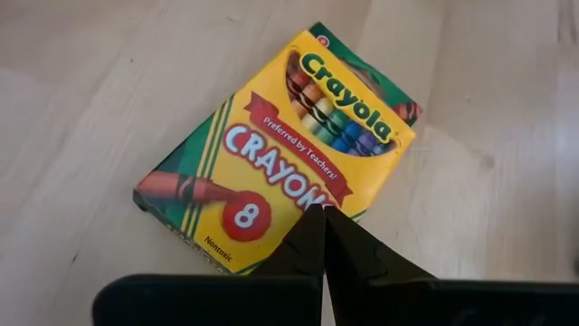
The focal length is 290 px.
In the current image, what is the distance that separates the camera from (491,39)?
9.05 inches

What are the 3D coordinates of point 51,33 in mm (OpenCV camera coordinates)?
(-102, -56, 122)

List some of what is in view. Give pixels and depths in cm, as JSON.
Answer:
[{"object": "crayon box", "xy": [280, 149], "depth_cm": 11.4}]

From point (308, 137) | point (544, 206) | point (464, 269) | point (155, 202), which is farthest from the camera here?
point (544, 206)

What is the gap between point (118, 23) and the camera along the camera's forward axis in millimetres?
133

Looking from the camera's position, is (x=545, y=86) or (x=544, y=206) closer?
(x=544, y=206)

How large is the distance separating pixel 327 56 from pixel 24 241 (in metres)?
0.135

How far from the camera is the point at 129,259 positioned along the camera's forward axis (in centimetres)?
10.9

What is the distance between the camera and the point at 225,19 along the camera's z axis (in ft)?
0.501

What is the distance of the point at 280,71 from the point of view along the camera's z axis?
0.122 metres

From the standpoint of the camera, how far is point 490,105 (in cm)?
20.6

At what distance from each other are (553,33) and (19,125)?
389mm

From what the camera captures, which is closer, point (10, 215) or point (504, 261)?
point (10, 215)

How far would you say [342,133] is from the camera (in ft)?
0.408

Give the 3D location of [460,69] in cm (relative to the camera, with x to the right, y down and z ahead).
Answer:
(11.9, -6.9, 20.6)

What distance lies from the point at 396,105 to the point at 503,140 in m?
0.115

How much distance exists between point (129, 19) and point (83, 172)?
75mm

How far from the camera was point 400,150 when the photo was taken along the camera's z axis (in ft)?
0.432
